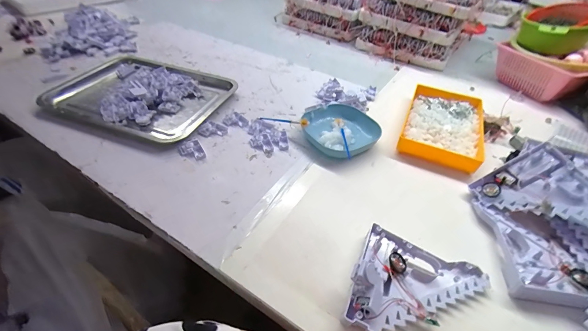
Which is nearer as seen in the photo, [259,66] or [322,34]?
[259,66]

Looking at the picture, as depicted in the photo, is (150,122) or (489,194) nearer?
(489,194)

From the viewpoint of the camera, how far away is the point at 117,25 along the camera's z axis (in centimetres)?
86.5

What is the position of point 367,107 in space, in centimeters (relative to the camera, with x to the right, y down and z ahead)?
(16.8, -13.4, 66.8)

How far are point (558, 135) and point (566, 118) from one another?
0.206m

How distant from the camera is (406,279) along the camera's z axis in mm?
359

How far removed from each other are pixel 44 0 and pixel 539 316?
5.049 feet

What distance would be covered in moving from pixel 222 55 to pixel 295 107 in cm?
32.2

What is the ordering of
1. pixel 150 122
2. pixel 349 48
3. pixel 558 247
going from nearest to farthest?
1. pixel 558 247
2. pixel 150 122
3. pixel 349 48

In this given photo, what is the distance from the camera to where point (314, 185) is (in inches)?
19.04

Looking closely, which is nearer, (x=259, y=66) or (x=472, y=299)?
(x=472, y=299)

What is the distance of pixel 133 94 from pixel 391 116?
1.832 ft

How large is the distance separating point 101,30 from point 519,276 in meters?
1.137

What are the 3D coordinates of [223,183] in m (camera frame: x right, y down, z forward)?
(-0.116, 0.030, 0.475)

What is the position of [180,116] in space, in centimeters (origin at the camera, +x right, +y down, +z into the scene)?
(-23.5, -10.1, 60.1)

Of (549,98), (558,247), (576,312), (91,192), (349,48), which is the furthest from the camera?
(349,48)

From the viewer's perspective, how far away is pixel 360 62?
2.885 feet

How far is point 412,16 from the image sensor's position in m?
0.808

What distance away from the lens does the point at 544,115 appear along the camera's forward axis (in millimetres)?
700

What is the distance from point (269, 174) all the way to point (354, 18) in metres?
0.677

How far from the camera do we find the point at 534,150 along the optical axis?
1.517 feet

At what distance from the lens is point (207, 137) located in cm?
56.0

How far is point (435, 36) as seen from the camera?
2.643 feet
